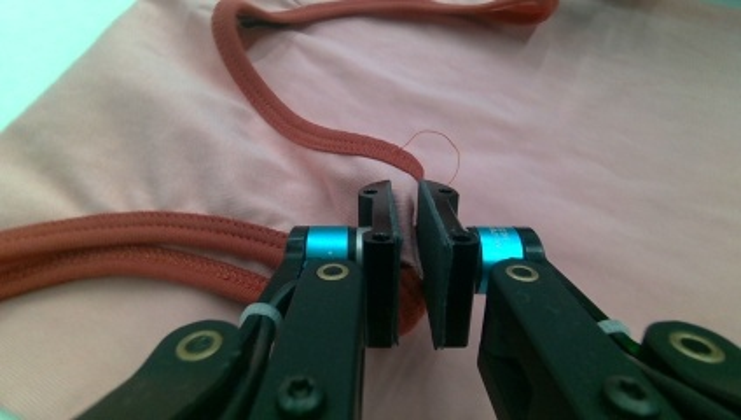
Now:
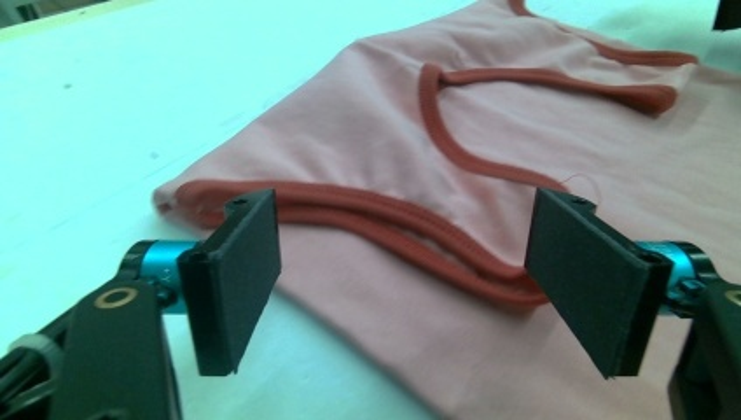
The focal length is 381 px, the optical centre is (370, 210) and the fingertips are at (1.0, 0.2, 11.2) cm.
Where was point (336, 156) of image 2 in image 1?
[103, 163]
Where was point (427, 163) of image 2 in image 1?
[238, 150]
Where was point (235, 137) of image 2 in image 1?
out of view
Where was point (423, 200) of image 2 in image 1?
[232, 208]
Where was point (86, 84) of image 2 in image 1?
out of view
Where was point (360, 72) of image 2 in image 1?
[141, 32]
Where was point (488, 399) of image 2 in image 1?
out of view
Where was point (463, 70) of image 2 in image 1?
[300, 7]
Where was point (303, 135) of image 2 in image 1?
[47, 135]
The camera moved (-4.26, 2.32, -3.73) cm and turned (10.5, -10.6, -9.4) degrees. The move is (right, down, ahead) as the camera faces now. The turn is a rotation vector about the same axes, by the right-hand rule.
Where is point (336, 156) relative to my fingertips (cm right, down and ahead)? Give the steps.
Match in image 1: (103, 163)
Lens distortion: small
Corrected for the turn = (103, 163) rotated by (-10.5, 10.6, 9.4) degrees = (204, 201)
Shift in x = 204 - 336 = -132 px
Pixels from centre = 204 - 370 = -166 px
Depth = (focal length * move right - pixels from centre * move ahead) / shift = (381 * (-4.26) - (-166) * (-3.73)) / (-132) = (-1623.06 - 619.18) / (-132) = -2242.24 / (-132) = 17.0 cm
Right of the camera = (x - centre x) * depth / focal length = (336 - 370) * 17.0 / 381 = -1.5 cm
Down from the camera = (y - centre y) * depth / focal length = (156 - 210) * 17.0 / 381 = -2.4 cm
From the fingertips = (right, down, depth) - fingertips = (-1.5, -2.4, 17.0) - (1.0, 0.2, 11.2) = (-2.5, -2.6, 5.8) cm
Between the fingers? no
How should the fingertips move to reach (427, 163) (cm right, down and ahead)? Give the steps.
Match in image 1: (238, 150)
Lens distortion: small
Corrected for the turn = (238, 150) rotated by (-10.5, 10.6, 9.4) degrees = (319, 207)
Shift in x = 319 - 427 = -108 px
Pixels from centre = 319 - 370 = -51 px
Depth = (focal length * move right - pixels from centre * move ahead) / shift = (381 * (-4.26) - (-51) * (-3.73)) / (-108) = (-1623.06 - 190.23) / (-108) = -1813.29 / (-108) = 16.8 cm
Right of the camera = (x - centre x) * depth / focal length = (427 - 370) * 16.8 / 381 = 2.5 cm
Down from the camera = (y - centre y) * depth / focal length = (163 - 210) * 16.8 / 381 = -2.1 cm
From the fingertips = (right, down, depth) - fingertips = (2.5, -2.1, 16.8) - (1.0, 0.2, 11.2) = (1.5, -2.3, 5.6) cm
Between the fingers? no
